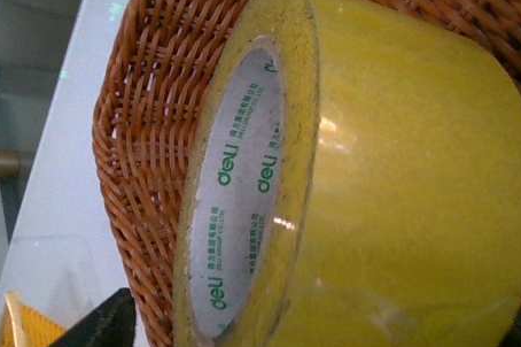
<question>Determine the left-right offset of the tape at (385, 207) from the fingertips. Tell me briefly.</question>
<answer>0.4 in right to line up with the tape at (385, 207).</answer>
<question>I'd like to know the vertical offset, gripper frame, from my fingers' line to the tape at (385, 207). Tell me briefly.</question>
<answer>1.3 in up.</answer>
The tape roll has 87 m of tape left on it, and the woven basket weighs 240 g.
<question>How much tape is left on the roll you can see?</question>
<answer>There are 87 m of tape left on the roll.</answer>
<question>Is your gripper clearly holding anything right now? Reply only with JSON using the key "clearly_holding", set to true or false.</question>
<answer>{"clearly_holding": false}</answer>
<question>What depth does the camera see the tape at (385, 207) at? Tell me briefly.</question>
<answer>Somewhere near 2.7 in.</answer>
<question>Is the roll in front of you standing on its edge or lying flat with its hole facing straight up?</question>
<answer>It is standing on its edge, tilted a little, with its hole facing sideways.</answer>
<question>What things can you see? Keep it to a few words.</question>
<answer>Yellow tape roll, brown wicker basket, pale surface, part of a yellow-orange object</answer>
